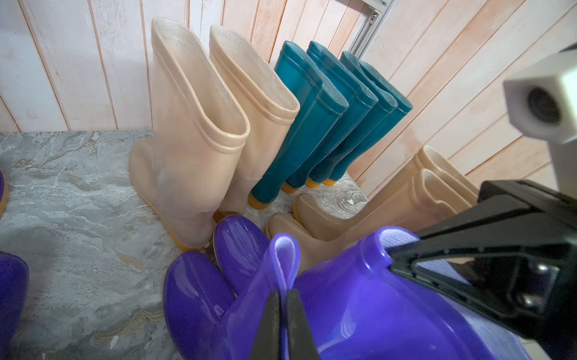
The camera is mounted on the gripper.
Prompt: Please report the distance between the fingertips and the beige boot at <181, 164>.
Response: roughly 17.4 cm

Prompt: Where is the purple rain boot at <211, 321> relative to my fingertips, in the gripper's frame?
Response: You'd move 8.8 cm to the left, 16.4 cm down and 8.6 cm forward.

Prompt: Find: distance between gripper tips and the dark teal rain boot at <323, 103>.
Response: I'd put it at 23.9 cm.

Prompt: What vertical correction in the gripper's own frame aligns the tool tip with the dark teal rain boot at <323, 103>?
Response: Shift 5.7 cm up.

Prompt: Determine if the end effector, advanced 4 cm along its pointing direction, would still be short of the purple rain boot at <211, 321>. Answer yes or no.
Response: yes

